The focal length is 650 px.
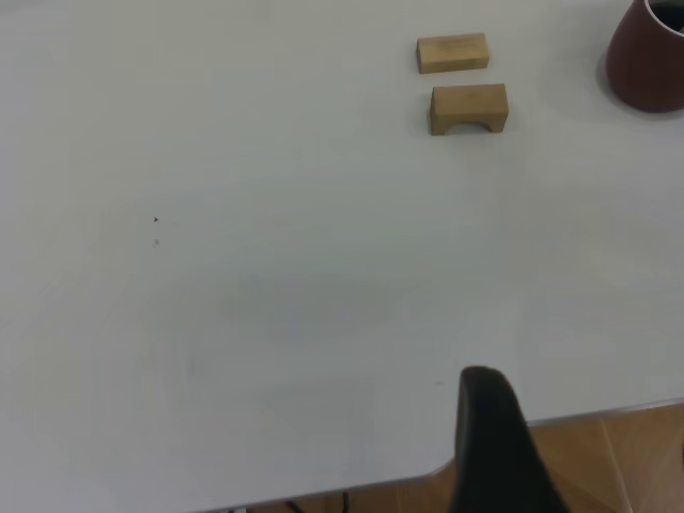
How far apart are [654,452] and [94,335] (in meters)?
1.279

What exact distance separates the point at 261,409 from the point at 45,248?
231 millimetres

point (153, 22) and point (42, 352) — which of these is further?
point (153, 22)

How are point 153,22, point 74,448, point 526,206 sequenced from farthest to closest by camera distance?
1. point 153,22
2. point 526,206
3. point 74,448

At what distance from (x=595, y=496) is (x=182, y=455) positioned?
1152 millimetres

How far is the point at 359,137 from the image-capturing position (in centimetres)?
58.3

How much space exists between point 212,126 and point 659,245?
0.392 m

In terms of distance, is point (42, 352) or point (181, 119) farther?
point (181, 119)

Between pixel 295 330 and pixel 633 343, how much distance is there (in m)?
0.253

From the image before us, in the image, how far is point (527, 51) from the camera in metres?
0.618

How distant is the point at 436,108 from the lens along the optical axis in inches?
21.87

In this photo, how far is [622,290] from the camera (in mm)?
509

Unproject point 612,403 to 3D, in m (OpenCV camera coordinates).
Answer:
(0.188, 0.099, 0.470)

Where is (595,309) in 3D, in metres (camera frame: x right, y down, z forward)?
(0.188, 0.034, 0.503)

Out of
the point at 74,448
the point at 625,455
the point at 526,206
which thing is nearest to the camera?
the point at 74,448

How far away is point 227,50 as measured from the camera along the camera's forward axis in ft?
2.077

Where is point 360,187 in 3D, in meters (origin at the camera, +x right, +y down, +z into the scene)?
(0.010, -0.066, 0.560)

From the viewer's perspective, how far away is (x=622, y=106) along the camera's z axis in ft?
1.922

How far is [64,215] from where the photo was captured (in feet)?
1.833

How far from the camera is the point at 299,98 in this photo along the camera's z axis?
604mm

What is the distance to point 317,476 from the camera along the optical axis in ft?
1.500

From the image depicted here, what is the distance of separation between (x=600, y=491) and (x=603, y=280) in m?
1.028

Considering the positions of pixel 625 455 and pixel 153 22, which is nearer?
pixel 153 22
